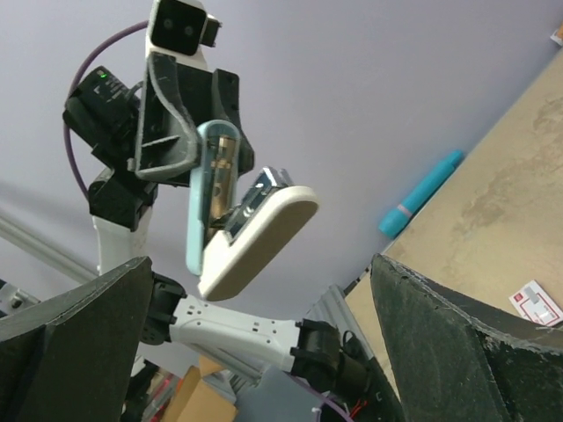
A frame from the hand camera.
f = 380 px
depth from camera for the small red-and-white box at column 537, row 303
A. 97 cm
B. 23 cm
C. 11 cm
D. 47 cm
D
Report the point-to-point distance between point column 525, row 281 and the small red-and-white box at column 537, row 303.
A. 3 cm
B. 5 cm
B
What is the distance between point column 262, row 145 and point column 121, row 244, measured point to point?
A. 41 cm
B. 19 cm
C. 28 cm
A
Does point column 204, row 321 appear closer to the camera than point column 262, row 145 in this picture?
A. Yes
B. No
A
